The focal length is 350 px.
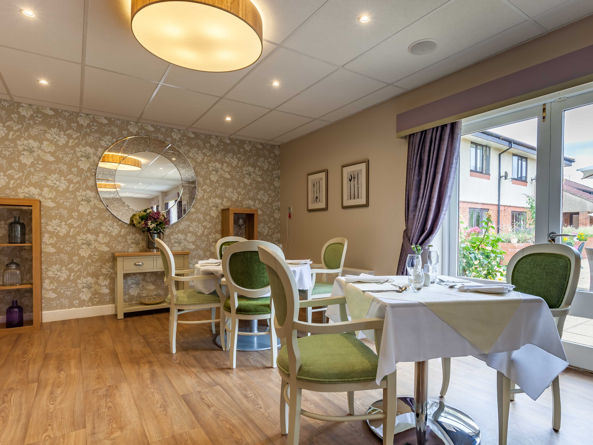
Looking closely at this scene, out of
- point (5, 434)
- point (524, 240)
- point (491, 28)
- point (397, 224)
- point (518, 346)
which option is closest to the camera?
point (518, 346)

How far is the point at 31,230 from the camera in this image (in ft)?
13.8

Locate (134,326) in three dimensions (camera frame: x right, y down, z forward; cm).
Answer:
(-184, 119, 404)

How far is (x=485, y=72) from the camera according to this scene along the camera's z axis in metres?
2.92

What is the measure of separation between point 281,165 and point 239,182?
0.84 m

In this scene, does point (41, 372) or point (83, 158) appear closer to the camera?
point (41, 372)

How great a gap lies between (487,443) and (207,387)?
5.79 ft

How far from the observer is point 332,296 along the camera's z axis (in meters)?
2.14

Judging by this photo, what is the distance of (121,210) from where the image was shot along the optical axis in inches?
185

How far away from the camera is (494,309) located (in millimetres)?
1521

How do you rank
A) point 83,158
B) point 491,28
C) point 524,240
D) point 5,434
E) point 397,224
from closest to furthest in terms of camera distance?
point 5,434 < point 491,28 < point 524,240 < point 397,224 < point 83,158

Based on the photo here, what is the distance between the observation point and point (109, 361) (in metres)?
2.97

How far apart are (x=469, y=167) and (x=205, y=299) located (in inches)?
113

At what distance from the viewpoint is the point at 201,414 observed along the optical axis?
2101 millimetres

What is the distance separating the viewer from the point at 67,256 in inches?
173

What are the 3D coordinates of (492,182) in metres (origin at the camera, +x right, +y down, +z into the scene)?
(1.86, -0.38, 3.23)

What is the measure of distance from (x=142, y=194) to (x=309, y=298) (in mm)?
2988

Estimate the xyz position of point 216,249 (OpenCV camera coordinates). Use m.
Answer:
(-1.01, 0.34, 4.44)

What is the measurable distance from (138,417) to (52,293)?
302 centimetres

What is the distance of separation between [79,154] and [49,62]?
1.60m

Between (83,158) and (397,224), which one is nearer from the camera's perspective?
(397,224)

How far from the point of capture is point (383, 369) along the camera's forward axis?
1433mm

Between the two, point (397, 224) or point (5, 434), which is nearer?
point (5, 434)
